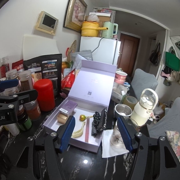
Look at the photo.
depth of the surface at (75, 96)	44.9 centimeters
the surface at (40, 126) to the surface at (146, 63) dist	315.3 centimeters
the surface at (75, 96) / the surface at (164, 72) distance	186.5 centimeters
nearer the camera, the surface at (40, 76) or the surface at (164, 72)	the surface at (40, 76)
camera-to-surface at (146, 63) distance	234.6 centimeters
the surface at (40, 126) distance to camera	31.6 centimeters
